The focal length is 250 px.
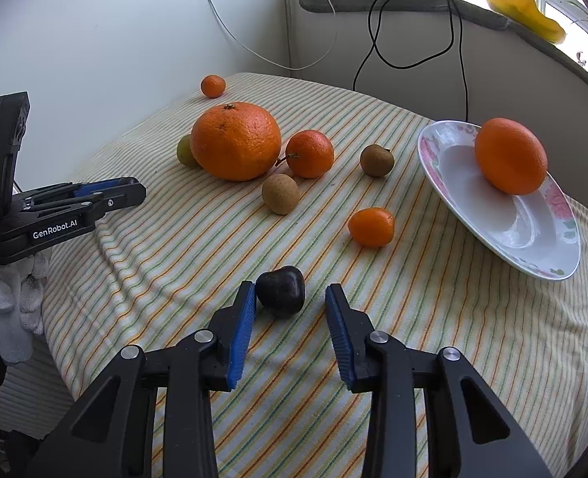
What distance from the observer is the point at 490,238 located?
0.138m

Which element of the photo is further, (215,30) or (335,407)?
(215,30)

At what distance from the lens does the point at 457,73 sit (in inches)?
11.71

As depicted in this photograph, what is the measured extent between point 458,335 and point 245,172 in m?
0.176

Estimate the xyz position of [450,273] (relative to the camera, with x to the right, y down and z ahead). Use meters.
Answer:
(0.099, 0.023, 0.133)

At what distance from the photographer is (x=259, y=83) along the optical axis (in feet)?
1.095

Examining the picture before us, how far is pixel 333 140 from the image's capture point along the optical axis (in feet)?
0.724

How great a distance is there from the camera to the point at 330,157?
175mm

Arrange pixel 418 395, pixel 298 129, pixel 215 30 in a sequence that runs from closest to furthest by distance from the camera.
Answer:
pixel 418 395, pixel 298 129, pixel 215 30

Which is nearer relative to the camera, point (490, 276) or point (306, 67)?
point (490, 276)

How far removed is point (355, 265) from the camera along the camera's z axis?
0.141m

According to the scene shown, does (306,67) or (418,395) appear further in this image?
(306,67)

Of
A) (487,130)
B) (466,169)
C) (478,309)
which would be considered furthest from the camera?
(466,169)

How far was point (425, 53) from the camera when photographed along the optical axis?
30.6 cm

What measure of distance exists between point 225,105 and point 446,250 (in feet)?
0.633

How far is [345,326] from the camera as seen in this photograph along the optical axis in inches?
3.41

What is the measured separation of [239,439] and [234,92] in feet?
1.296

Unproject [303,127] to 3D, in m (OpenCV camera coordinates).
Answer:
(0.011, -0.116, 0.240)

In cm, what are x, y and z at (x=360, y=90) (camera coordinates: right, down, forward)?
(14.4, -31.3, 44.6)

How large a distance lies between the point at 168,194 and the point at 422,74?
465 mm

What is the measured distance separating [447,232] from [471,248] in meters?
0.022

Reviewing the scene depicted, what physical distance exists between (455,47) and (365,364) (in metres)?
0.487

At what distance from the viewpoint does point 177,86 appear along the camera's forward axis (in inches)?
12.74
